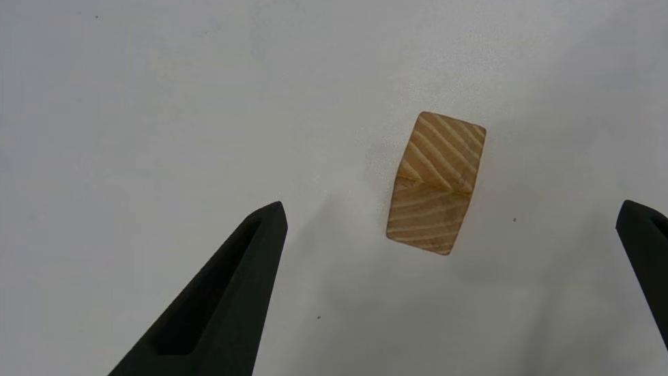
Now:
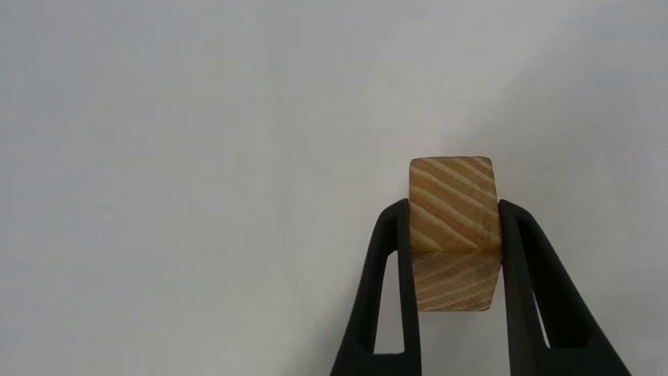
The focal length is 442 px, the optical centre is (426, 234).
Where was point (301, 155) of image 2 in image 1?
[318, 70]
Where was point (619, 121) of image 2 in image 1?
[629, 51]
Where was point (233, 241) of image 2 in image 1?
[246, 153]
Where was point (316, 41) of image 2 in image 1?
out of view
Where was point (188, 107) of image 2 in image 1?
[209, 18]
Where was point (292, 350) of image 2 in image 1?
[299, 264]
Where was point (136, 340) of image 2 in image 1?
[146, 249]
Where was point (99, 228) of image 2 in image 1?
[115, 136]
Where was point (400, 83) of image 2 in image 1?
[418, 3]
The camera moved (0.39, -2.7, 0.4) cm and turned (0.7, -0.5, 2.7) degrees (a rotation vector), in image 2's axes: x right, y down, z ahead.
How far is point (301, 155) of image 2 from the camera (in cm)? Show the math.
Match in image 1: (318, 70)
Lens distortion: small
Corrected for the turn = (318, 70) rotated by (-0.7, 0.5, -2.7) degrees = (315, 82)
Disparity in y = 82 - 155 = -73 px
Pixels from centre = 82 - 234 = -152 px
Depth = (focal length · move down - pixels from centre · move ahead) / disparity = (442 · (-2.7) - (-152) · 0.4) / (-73) = (-1193.4 - (-60.8)) / (-73) = -1132.6 / (-73) = 15.5 cm
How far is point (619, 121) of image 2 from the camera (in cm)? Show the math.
Match in image 1: (629, 51)
Lens distortion: small
Corrected for the turn = (629, 51) rotated by (-0.7, 0.5, -2.7) degrees = (624, 47)
Disparity in y = 47 - 121 = -74 px
Pixels from centre = 47 - 234 = -187 px
Depth = (focal length · move down - pixels from centre · move ahead) / disparity = (442 · (-2.7) - (-187) · 0.4) / (-74) = (-1193.4 - (-74.8)) / (-74) = -1118.6 / (-74) = 15.1 cm
